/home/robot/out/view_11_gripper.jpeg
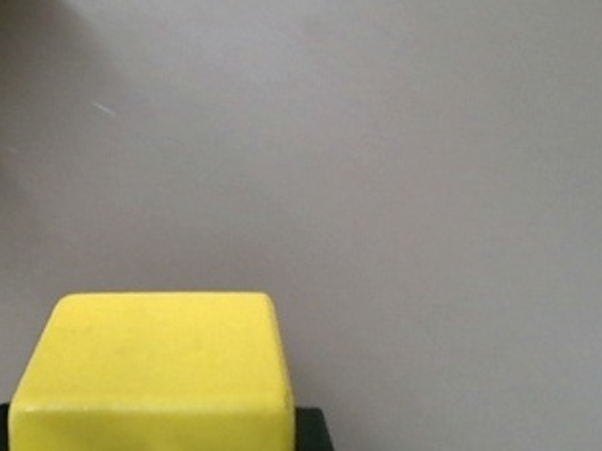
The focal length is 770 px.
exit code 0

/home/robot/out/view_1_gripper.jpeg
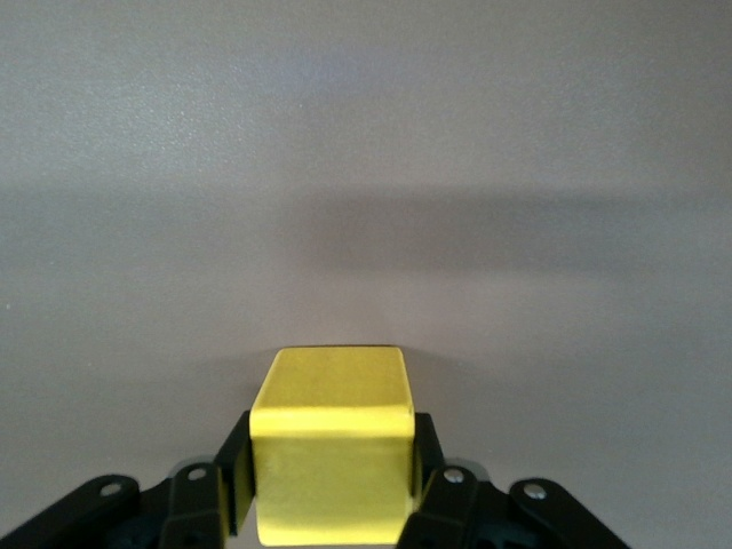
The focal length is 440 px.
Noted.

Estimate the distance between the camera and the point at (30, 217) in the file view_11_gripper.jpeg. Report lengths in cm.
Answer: around 41.3 centimeters
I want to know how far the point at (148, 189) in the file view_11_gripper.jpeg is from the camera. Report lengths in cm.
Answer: around 41.5 centimeters
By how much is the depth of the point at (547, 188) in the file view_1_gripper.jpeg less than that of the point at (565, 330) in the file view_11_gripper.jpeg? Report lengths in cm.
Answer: 27.2 centimeters
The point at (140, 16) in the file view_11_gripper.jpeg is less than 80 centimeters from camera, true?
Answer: yes
